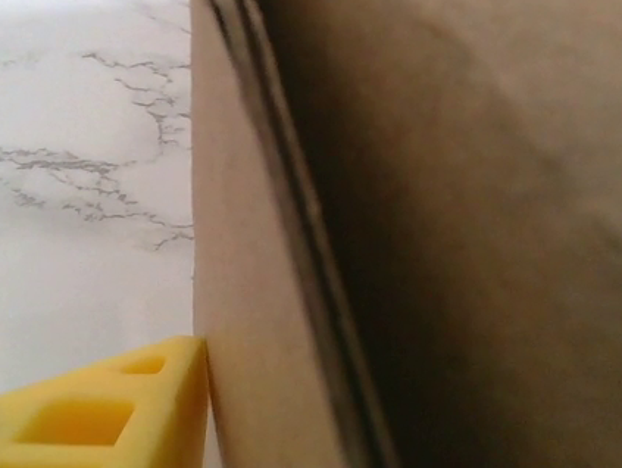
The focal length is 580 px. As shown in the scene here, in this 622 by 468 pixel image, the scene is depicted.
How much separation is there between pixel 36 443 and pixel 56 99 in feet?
0.58

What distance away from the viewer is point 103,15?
23.1cm

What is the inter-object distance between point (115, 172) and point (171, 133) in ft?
0.09

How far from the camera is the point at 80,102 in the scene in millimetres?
213

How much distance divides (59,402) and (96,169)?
0.484 feet

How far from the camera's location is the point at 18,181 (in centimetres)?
19.7

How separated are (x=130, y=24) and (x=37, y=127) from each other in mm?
61

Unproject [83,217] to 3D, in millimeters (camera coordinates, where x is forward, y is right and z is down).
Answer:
(196, -79, -6)

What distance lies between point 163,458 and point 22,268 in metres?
0.14

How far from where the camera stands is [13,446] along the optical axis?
0.06 m

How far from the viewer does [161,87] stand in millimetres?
223

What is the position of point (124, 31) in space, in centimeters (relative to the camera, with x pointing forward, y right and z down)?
(23.0, -7.8, -8.4)

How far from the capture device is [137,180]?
205 mm

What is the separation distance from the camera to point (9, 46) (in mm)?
218

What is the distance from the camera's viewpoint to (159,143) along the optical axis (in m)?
0.21

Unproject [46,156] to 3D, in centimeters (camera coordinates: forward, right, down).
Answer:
(20.2, -9.6, -2.8)

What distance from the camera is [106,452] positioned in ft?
0.20

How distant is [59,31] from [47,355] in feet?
0.43
